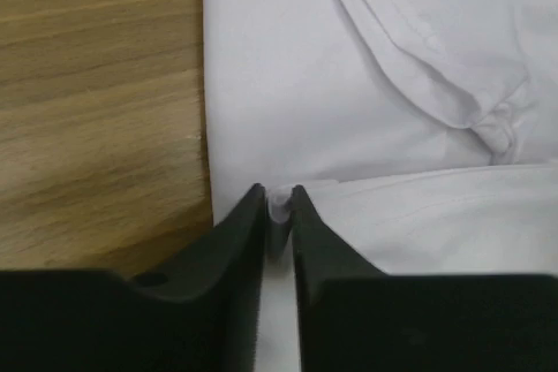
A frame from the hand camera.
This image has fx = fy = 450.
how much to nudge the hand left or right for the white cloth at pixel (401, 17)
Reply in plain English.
Around 2.1 inches to the right.
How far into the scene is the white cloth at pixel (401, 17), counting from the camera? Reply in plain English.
The camera is 8.0 inches from the white cloth at pixel (401, 17).
